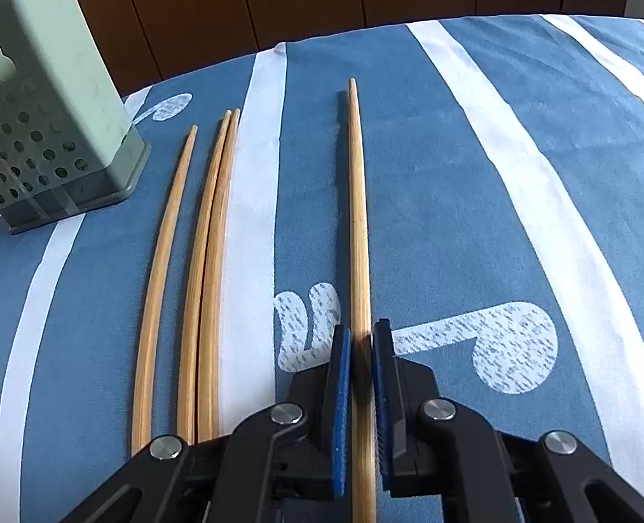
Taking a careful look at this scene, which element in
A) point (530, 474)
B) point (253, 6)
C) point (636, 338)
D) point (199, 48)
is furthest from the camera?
point (199, 48)

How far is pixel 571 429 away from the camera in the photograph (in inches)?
3.81

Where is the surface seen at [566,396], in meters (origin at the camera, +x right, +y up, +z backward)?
(0.077, -0.045, -0.103)

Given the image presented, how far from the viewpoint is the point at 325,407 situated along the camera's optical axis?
3.35 inches

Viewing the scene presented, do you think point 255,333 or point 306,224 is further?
point 306,224

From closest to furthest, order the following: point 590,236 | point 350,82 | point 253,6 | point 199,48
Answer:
point 590,236 < point 350,82 < point 253,6 < point 199,48

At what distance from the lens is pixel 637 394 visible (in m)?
0.094

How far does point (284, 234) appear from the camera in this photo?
16.9 cm

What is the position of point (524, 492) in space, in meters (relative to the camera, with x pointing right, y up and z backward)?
(0.040, -0.049, -0.063)

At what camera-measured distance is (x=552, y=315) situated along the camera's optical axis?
12.1cm

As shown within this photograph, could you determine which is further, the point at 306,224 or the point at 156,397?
the point at 306,224

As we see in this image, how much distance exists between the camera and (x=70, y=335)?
16.2 centimetres

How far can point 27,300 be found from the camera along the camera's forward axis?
0.183 metres

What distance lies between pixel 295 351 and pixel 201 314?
41 mm

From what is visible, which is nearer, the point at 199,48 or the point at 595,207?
the point at 595,207

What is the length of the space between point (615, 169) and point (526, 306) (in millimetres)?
98

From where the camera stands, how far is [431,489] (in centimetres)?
6.8

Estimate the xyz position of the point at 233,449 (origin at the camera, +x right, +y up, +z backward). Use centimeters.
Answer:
(-1.8, -3.7, -7.0)

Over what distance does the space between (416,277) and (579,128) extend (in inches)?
5.26

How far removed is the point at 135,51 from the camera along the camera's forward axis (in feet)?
3.728

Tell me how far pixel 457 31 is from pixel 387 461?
0.309m

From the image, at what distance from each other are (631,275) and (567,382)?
55mm

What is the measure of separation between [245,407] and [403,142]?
5.66 inches
